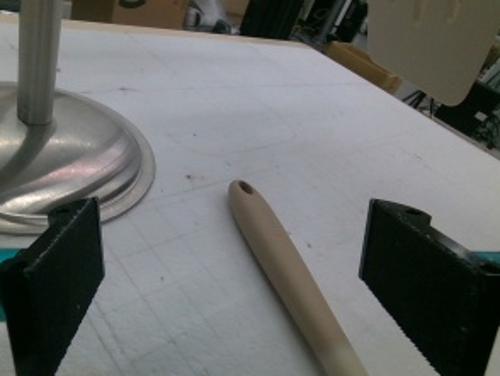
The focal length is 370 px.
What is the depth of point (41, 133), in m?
0.23
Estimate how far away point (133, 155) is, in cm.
24.8
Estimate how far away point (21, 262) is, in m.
0.07
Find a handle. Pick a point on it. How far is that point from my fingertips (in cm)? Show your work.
Where the fingertips would meet: at (228, 228), depth ≈ 11.4 cm
Handle: at (276, 252), depth ≈ 20.2 cm
Forward = object depth - fingertip depth = 20.2 - 11.4 = 8.8 cm
Right of the fingertips ≈ 3.3 cm
Down from the fingertips ≈ 1.9 cm
Straight-line distance = √(forward² + right² + down²) = √(8.8² + 3.3² + 1.9²) = 9.6 cm
